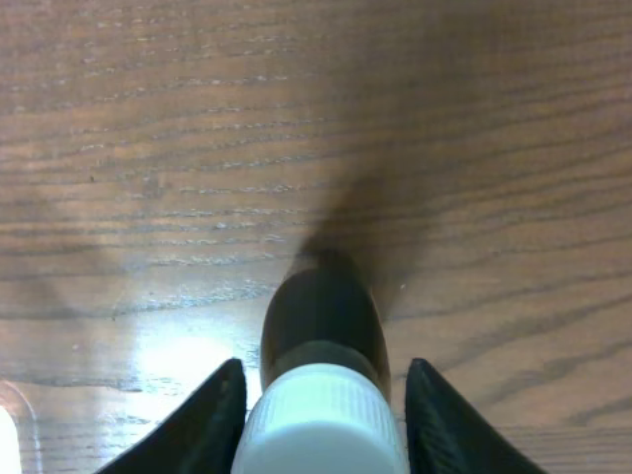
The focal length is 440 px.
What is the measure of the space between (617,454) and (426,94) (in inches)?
6.71

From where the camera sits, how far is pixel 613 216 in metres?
0.169

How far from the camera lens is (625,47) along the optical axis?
0.528 feet

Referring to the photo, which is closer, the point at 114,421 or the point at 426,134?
the point at 426,134

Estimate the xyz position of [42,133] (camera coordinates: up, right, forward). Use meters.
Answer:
(0.042, -0.111, 0.177)

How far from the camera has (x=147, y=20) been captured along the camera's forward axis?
0.555ft

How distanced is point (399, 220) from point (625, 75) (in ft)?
0.336

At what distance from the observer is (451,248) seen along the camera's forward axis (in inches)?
6.83

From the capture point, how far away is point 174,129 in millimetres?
174

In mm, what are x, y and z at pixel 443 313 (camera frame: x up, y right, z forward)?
(-32, 52, 177)

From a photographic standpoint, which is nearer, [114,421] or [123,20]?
[123,20]

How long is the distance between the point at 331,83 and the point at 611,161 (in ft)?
0.373

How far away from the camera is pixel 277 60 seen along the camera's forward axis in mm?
168

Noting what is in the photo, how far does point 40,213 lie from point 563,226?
21.3 cm

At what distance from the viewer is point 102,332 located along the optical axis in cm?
18.6

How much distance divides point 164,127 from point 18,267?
87mm

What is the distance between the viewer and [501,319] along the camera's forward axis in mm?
176

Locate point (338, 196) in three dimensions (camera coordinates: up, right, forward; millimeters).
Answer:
(16, 9, 173)

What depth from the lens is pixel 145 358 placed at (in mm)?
186

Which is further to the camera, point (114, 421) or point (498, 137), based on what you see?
point (114, 421)

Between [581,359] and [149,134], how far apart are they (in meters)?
0.199
